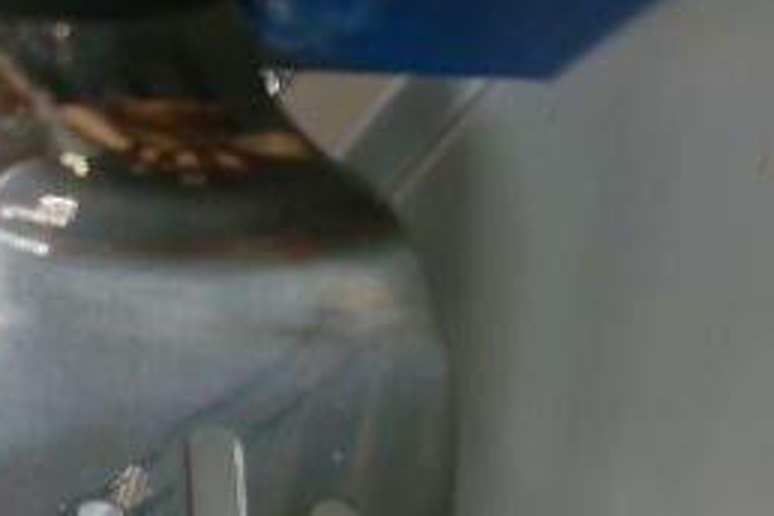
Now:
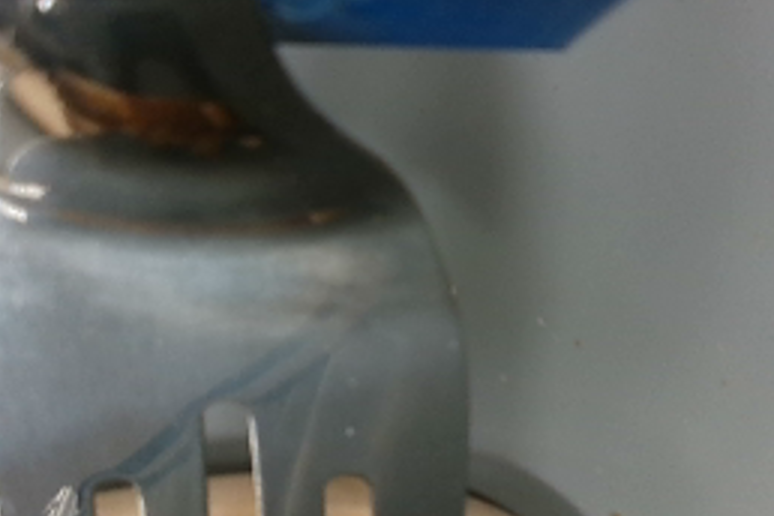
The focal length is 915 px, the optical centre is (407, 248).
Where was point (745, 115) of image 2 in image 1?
out of view
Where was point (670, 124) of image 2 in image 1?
out of view
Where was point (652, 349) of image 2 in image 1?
out of view
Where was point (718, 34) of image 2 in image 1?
out of view
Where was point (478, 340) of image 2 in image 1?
out of view
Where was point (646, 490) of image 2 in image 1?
out of view
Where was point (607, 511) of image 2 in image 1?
out of view
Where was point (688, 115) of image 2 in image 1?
out of view
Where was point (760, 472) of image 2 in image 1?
out of view
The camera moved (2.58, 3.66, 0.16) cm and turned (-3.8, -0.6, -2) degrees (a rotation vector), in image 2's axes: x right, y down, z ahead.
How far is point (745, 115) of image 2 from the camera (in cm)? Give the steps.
In image 1: out of view, so can't triangulate
Depth ≈ 14.1 cm
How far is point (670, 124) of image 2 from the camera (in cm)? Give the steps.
In image 1: out of view, so can't triangulate
Depth ≈ 14.1 cm
